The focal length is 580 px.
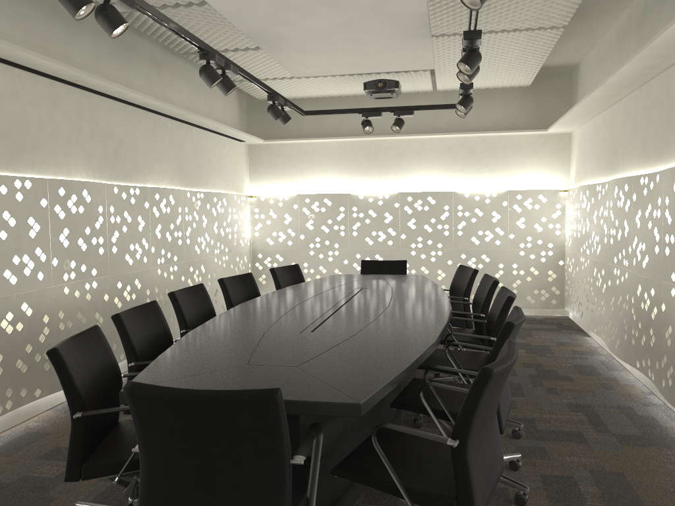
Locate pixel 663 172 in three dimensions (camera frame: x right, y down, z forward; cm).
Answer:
(189, -47, 340)

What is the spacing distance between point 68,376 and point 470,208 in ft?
17.3

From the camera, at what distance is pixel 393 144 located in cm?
676

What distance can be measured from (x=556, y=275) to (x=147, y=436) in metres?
5.65

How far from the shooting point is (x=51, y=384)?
11.6 ft

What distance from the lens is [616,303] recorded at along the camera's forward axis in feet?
14.4

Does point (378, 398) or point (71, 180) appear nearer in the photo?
point (378, 398)

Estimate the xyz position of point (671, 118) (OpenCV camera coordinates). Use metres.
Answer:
(1.98, -0.79, 3.46)

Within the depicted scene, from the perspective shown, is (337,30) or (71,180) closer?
(337,30)

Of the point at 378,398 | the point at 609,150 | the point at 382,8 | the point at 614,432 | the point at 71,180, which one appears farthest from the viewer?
the point at 609,150

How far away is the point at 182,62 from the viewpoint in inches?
212

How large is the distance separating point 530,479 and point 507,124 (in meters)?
4.74

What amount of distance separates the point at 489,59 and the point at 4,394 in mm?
4388

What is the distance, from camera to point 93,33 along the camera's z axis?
13.2ft

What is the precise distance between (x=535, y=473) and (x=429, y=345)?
0.89 meters

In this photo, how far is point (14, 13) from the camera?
3.30m

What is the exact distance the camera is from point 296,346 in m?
2.30

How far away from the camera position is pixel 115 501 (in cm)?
242

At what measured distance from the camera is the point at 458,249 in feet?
21.5

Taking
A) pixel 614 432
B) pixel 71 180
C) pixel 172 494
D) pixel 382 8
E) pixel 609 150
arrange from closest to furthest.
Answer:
pixel 172 494
pixel 382 8
pixel 614 432
pixel 71 180
pixel 609 150

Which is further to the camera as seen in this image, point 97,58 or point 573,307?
point 573,307

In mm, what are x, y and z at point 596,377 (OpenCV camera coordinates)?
(1828, 878, 4131)

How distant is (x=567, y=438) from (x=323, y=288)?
70.9 inches
